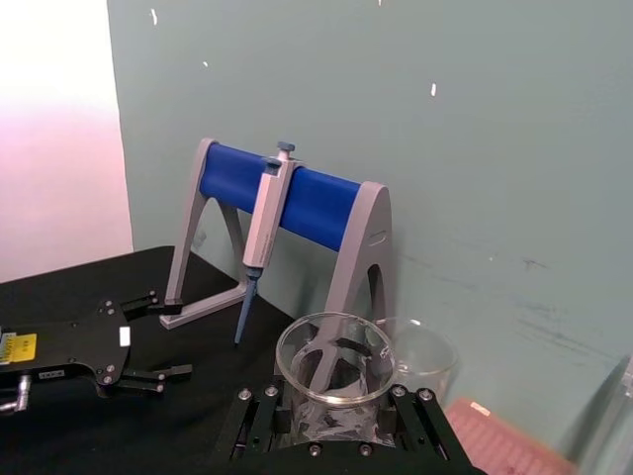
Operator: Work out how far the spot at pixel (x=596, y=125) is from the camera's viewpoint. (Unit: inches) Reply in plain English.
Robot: The camera sees the spot at pixel (x=596, y=125) at a depth of 11.9 inches.
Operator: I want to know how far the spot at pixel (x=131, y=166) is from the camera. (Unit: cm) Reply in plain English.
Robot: The spot at pixel (x=131, y=166) lies at roughly 97.2 centimetres from the camera.
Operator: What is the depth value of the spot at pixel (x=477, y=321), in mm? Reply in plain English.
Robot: The spot at pixel (x=477, y=321) lies at roughly 410 millimetres from the camera.
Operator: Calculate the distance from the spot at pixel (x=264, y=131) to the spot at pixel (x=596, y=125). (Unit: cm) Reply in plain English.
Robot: The actual distance between the spot at pixel (x=264, y=131) and the spot at pixel (x=596, y=125) is close to 41.5 centimetres.
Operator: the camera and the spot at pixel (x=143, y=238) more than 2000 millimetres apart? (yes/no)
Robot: No
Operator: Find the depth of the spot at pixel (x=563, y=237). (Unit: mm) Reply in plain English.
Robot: Looking through the camera, the spot at pixel (x=563, y=237) is about 336 millimetres away.
